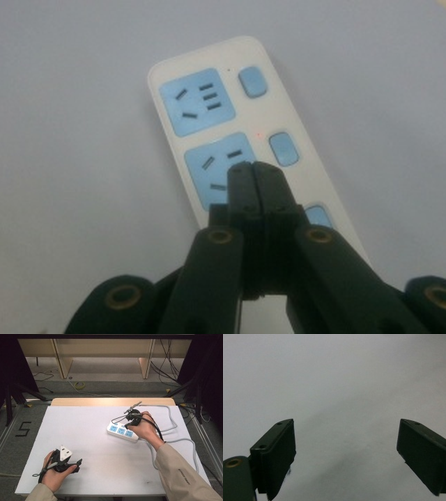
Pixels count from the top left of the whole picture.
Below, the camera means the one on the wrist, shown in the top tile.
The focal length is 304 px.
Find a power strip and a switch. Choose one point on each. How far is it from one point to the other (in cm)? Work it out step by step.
Power strip: at (223, 110), depth ≈ 16.5 cm
Switch: at (283, 147), depth ≈ 16.0 cm
Difference across the image ≈ 3.8 cm
Depth difference = 16.5 - 16.0 = 0.5 cm
Distance = √(difference across the image² + depth difference²) = √(3.8² + 0.5²) = 3.8 cm
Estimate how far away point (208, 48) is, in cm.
17.7
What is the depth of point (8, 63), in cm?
20.5
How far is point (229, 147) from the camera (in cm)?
15.9
